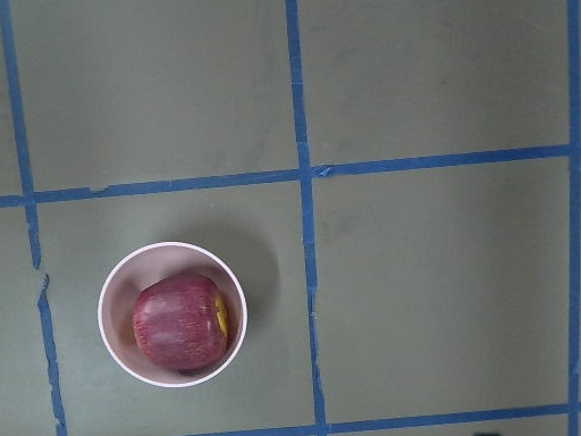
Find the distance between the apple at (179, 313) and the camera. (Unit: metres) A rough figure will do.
approx. 0.41 m
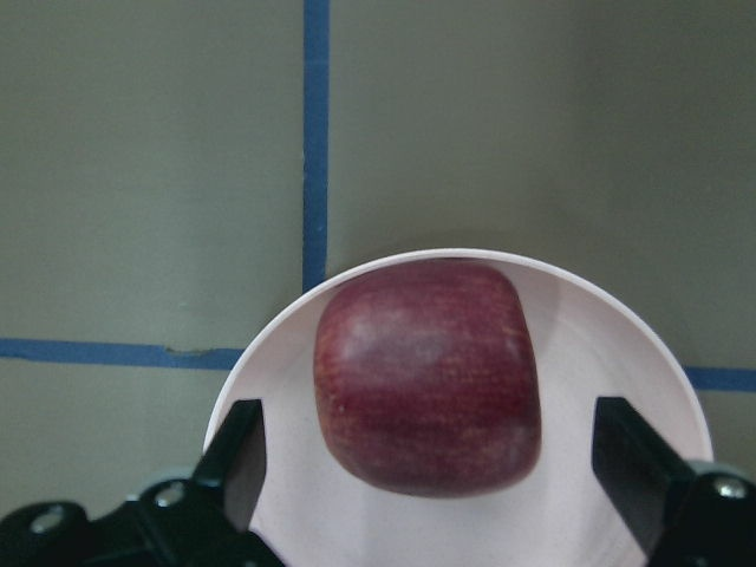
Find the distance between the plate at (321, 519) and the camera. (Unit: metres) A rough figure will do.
approx. 0.24 m
